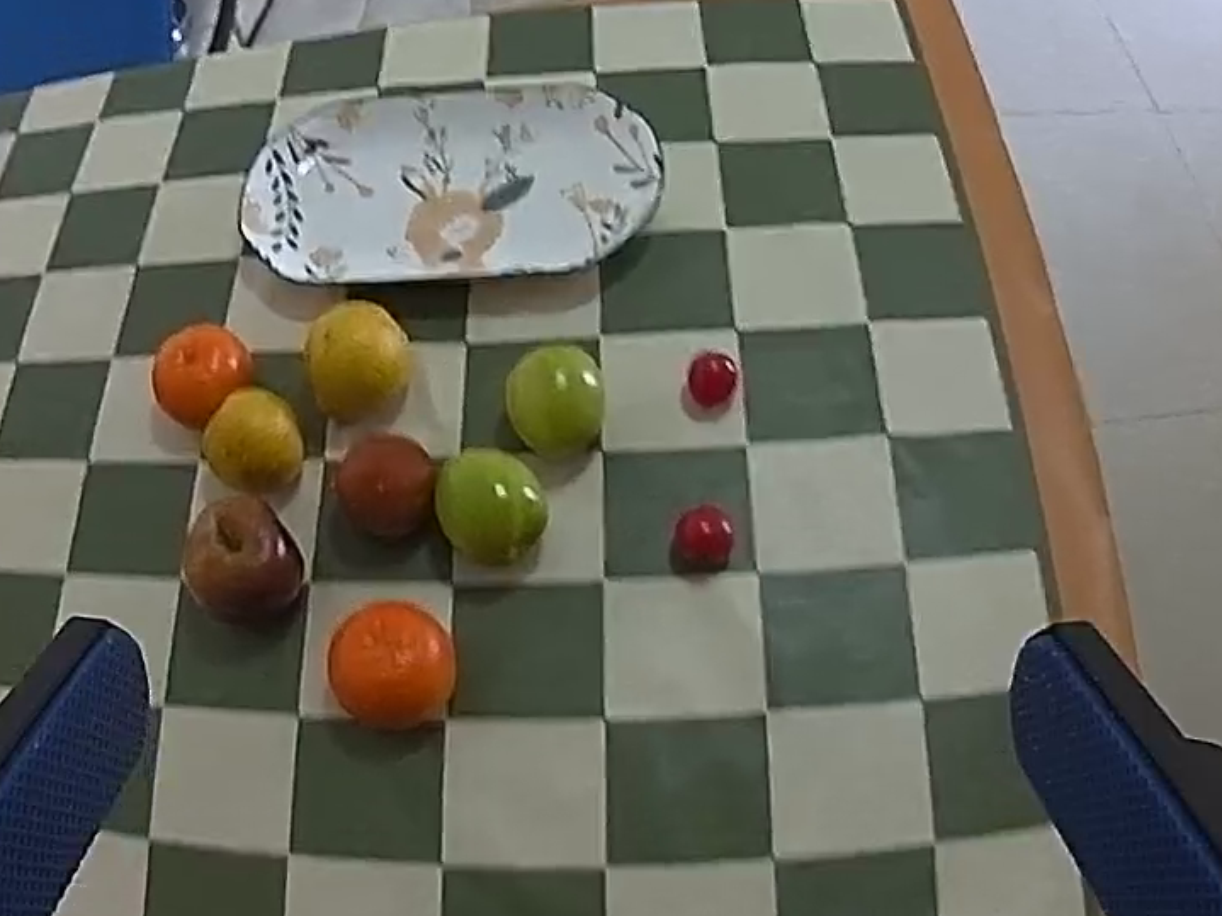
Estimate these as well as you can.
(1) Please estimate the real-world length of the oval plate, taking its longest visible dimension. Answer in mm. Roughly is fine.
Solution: About 278 mm.
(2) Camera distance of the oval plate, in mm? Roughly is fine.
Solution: About 676 mm.
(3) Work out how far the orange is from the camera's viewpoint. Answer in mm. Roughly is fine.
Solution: About 473 mm.
